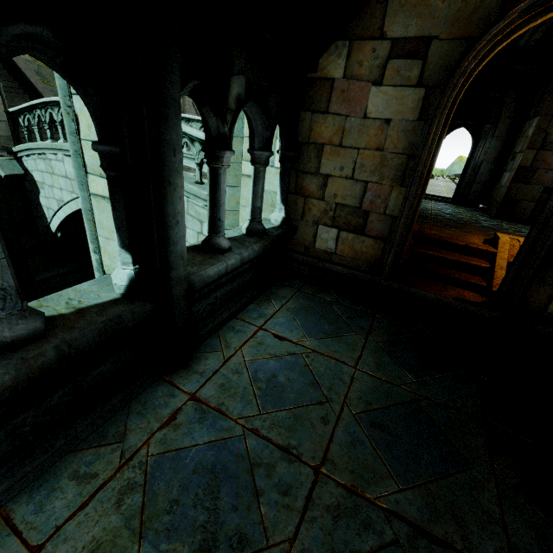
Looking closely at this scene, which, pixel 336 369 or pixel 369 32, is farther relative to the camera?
pixel 369 32

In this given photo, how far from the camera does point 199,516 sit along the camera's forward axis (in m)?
1.94

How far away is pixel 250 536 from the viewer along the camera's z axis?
1.87 m

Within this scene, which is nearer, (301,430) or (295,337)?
(301,430)

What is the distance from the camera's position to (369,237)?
16.0 feet

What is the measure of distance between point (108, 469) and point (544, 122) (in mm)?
11104

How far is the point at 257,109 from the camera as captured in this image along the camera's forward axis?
3.50 meters

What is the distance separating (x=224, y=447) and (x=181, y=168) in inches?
94.6

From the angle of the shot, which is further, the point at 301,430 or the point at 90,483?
the point at 301,430

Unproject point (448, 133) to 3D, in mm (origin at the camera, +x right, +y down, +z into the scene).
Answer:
(5961, -4970, 9609)

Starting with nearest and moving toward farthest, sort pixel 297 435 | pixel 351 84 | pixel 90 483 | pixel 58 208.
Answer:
pixel 90 483 → pixel 297 435 → pixel 351 84 → pixel 58 208

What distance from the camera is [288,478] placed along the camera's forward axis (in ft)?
7.28

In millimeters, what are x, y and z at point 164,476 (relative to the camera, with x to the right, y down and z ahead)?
(-862, 1542, 2131)

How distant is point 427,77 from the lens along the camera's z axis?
3771 mm

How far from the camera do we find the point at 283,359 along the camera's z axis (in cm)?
341

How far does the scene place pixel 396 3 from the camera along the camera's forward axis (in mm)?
3650

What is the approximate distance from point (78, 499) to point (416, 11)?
20.3ft

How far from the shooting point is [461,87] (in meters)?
3.66

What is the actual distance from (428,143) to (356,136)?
1.07 meters

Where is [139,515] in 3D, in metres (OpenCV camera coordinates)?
(-0.94, 1.65, 1.91)

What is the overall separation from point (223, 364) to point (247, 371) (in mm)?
303

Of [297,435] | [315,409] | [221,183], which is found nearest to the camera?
[297,435]

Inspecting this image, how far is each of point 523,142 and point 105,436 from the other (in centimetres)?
1142
